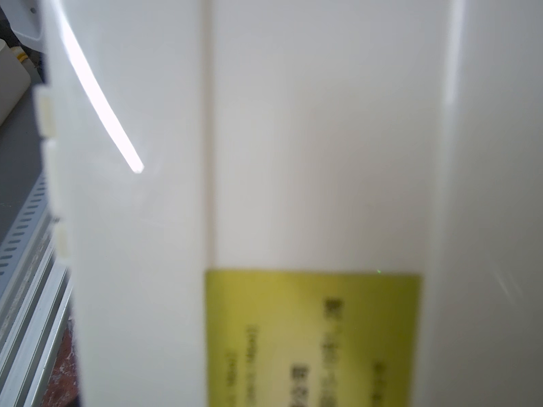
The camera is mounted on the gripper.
Which object has the greater depth, the surface at 6,343 or the surface at 41,204? -> The surface at 41,204.
Which object has the greater depth, the surface at 0,269 or the surface at 55,362? -> The surface at 0,269.
Which object has the greater depth, the surface at 39,234 or the surface at 2,126? -> The surface at 2,126.
depth of the surface at 40,182
Answer in centimeters. -> Roughly 37.0 cm.
